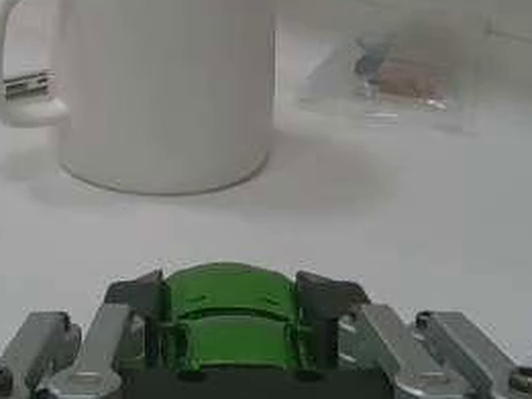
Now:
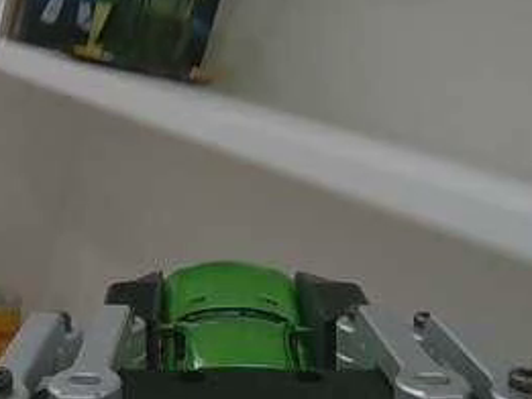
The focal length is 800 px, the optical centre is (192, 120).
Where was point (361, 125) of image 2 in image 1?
out of view
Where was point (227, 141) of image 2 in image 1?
out of view
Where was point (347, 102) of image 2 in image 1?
out of view
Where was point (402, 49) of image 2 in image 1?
out of view
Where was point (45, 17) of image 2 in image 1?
out of view
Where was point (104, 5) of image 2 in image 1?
out of view
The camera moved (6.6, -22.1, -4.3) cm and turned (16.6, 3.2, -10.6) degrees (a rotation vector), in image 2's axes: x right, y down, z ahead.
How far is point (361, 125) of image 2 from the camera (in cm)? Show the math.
In image 1: out of view, so can't triangulate
Depth by eye: about 63.3 cm
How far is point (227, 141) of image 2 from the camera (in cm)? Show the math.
In image 1: out of view, so can't triangulate
Depth by eye: about 39.7 cm
